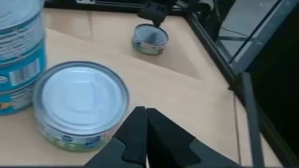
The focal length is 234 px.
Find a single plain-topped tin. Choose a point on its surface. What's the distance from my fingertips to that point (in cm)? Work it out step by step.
Where the fingertips would meet: pixel (147, 117), depth ≈ 10.9 cm
Single plain-topped tin: pixel (81, 98), depth ≈ 20.9 cm
Ahead = object depth - fingertip depth = 20.9 - 10.9 = 10.0 cm
Right of the fingertips ≈ -4.9 cm
Down from the fingertips ≈ 0.1 cm
Total distance = √(ahead² + right² + down²) = √(10.0² + (-4.9)² + 0.1²) = 11.1 cm
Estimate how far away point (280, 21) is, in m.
1.252
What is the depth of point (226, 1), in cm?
181.5
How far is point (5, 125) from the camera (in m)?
0.208
